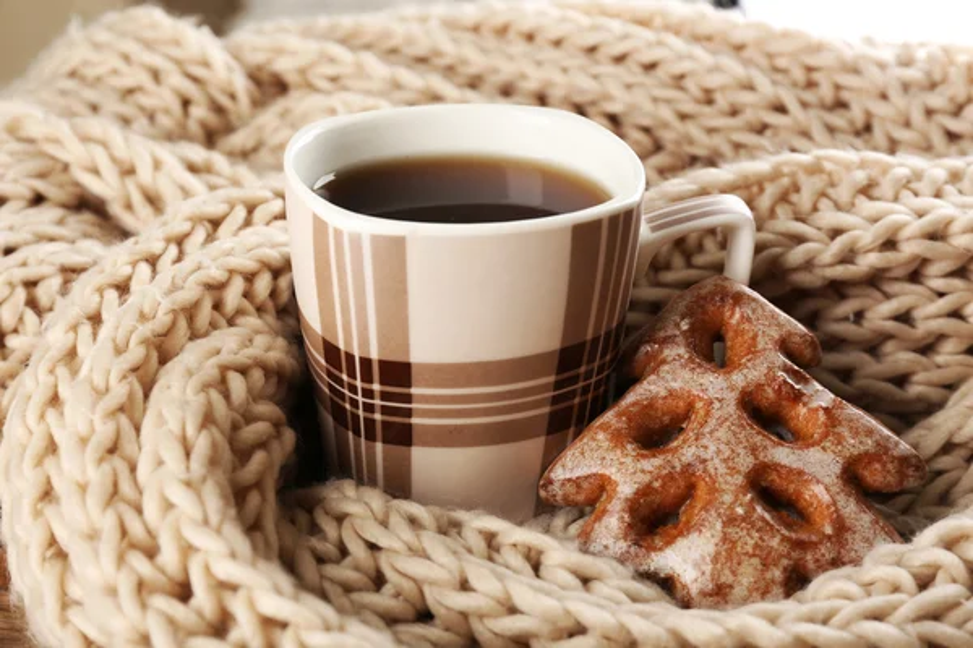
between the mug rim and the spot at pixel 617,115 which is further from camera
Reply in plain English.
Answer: The spot at pixel 617,115 is farther.
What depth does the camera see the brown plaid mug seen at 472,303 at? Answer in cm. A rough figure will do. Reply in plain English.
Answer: Estimated at 37 centimetres.
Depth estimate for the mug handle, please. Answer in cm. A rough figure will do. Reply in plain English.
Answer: Looks like 41 centimetres.
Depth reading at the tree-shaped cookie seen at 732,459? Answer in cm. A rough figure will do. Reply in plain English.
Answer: I'd estimate 38 centimetres.
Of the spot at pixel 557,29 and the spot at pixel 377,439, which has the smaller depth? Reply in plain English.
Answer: The spot at pixel 377,439 is the nearer one.
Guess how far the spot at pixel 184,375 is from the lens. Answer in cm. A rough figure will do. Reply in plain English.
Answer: I'd say 38 centimetres.
